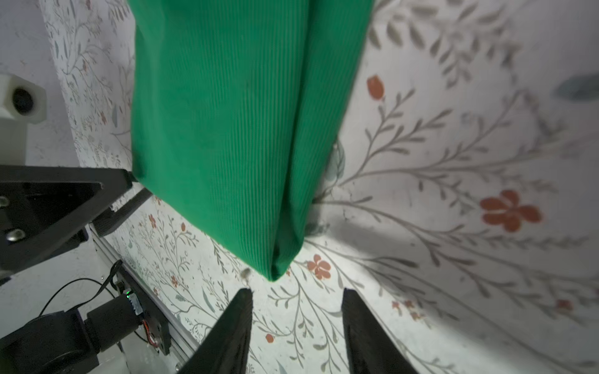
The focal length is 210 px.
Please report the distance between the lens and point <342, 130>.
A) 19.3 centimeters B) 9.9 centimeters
B
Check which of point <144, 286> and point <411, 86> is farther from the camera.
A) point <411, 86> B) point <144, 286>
B
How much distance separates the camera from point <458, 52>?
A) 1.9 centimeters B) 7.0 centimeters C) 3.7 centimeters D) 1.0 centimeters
B
